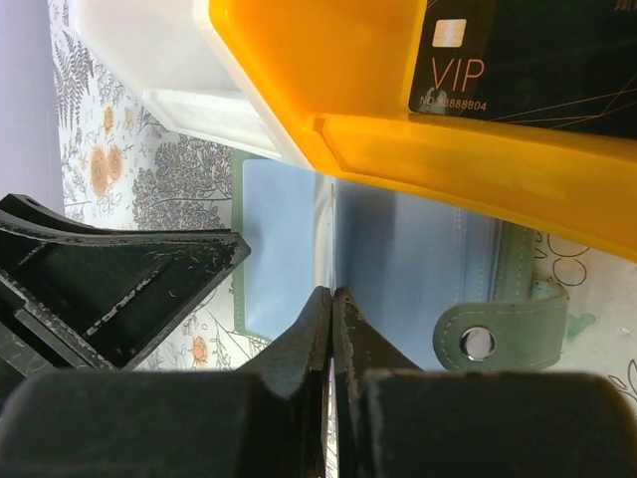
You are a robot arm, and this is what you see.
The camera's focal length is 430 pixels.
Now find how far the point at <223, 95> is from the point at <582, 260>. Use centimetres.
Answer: 15 cm
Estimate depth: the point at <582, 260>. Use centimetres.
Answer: 13 cm
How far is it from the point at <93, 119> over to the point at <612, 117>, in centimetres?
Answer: 42 cm
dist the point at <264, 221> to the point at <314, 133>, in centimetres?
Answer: 10 cm
